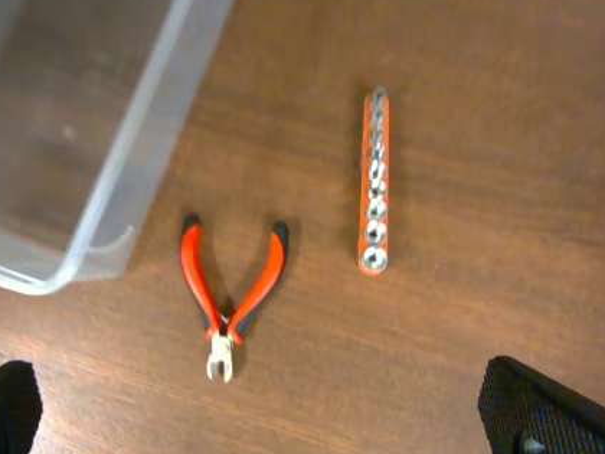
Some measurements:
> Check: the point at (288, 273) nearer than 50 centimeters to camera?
Yes.
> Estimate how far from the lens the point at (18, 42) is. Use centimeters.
34.1 centimeters.
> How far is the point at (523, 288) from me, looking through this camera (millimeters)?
311 millimeters.
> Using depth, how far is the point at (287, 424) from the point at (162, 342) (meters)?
0.098 meters.
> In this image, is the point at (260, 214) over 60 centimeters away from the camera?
No.
